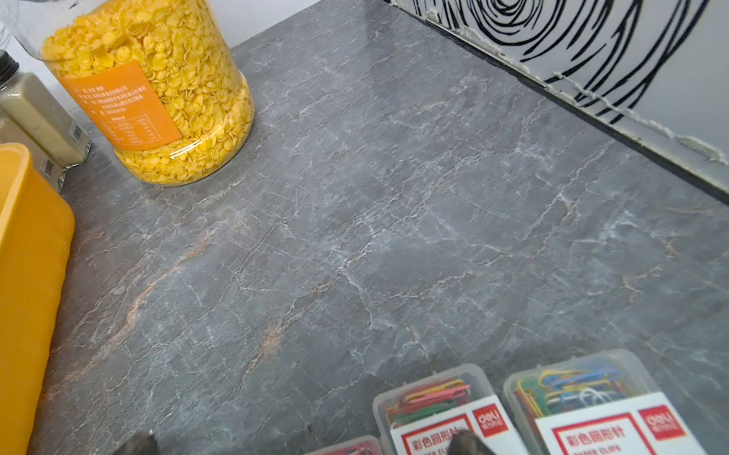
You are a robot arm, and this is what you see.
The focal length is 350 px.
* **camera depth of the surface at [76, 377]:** 0.199 m
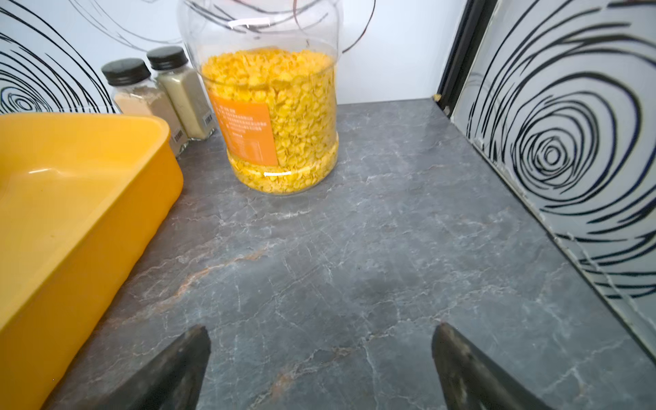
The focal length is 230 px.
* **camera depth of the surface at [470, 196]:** 0.257 m
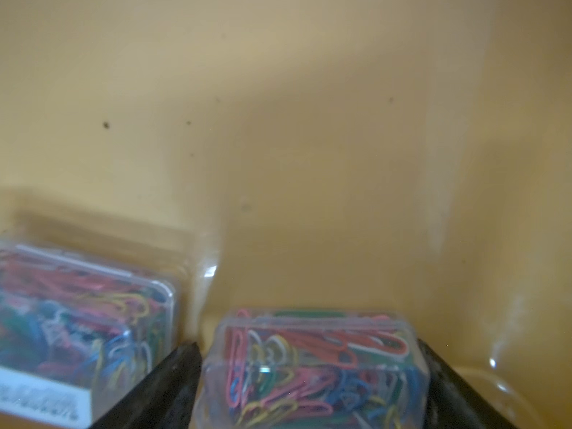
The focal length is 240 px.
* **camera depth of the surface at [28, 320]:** 0.082 m
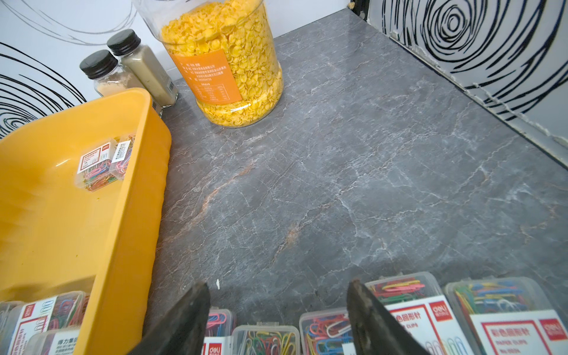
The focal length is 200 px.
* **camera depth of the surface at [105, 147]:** 0.294 m
